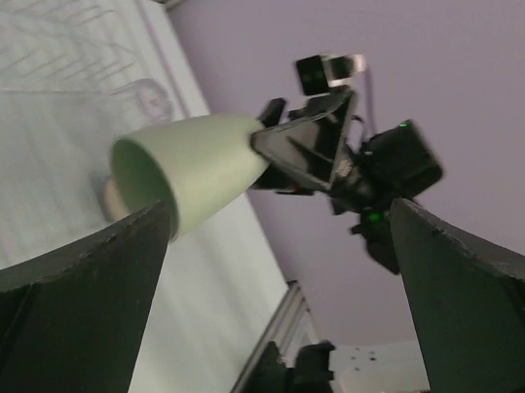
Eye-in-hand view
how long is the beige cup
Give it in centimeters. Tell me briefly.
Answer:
Somewhere around 10cm.
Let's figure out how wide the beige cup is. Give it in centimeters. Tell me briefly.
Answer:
7cm, roughly.
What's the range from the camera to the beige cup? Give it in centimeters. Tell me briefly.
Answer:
Depth: 24cm.
